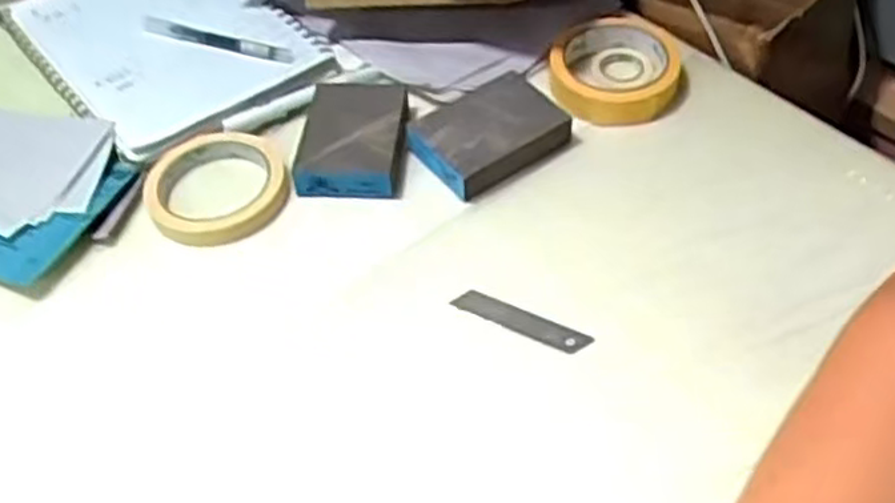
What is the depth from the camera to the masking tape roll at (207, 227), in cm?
66.0
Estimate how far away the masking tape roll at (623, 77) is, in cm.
69.0
